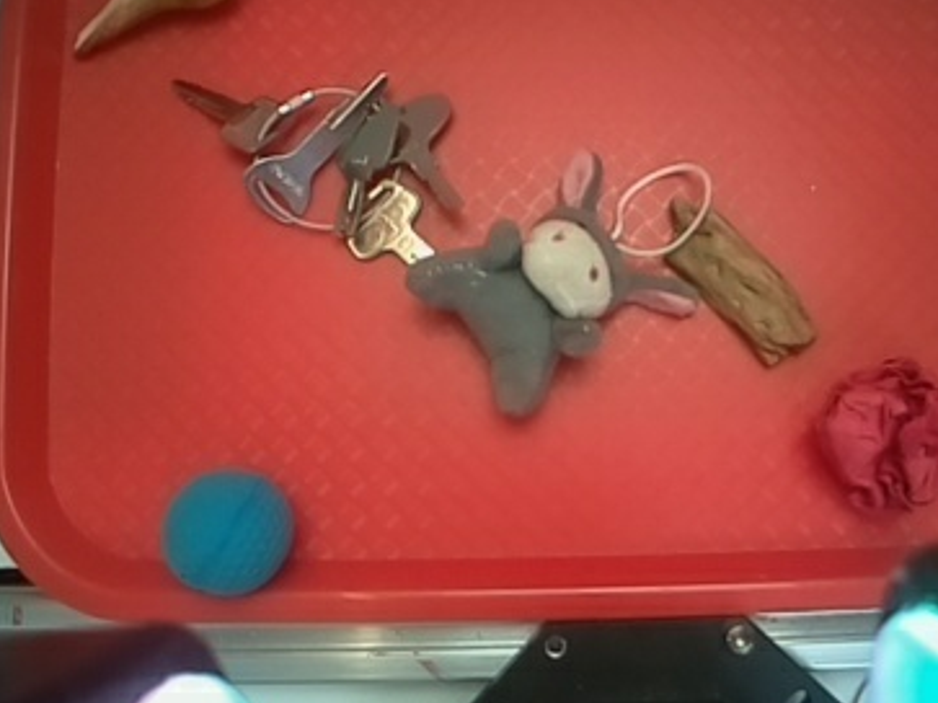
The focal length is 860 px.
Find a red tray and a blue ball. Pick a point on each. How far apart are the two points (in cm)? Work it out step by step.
Red tray: at (823, 50), depth ≈ 31.4 cm
Blue ball: at (228, 531), depth ≈ 27.4 cm
Offset across the image ≈ 26.7 cm
Depth offset = 31.4 − 27.4 = 4.0 cm
Total distance = √(offset across the image² + depth offset²) = √(26.7² + 4.0²) = 27.0 cm
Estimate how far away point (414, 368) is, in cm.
30.4
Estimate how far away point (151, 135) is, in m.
0.310
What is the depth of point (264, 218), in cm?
30.8
